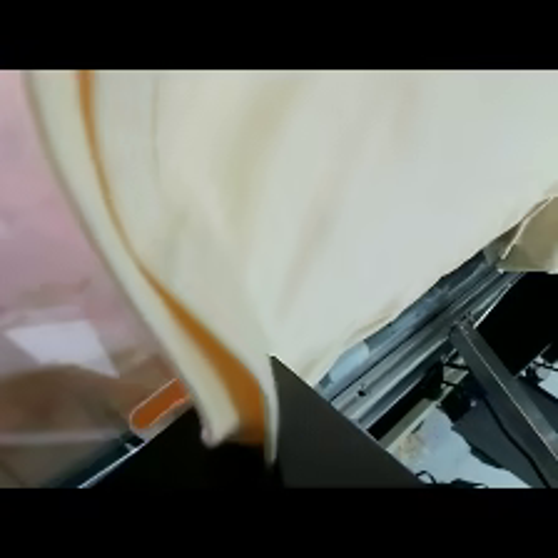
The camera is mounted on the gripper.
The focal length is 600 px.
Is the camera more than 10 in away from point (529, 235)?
yes

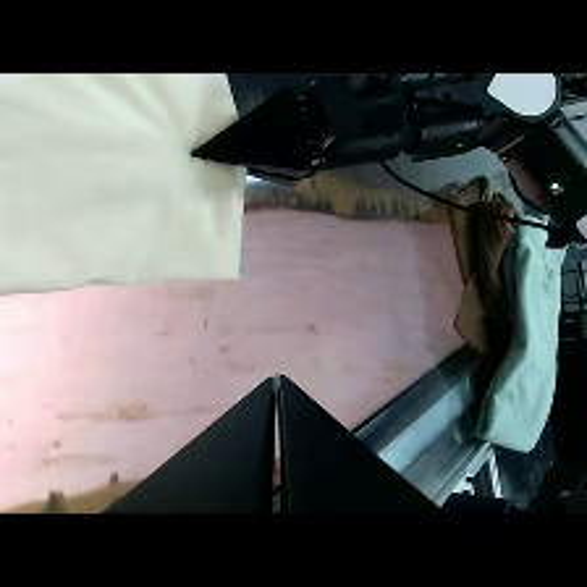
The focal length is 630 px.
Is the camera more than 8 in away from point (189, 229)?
yes

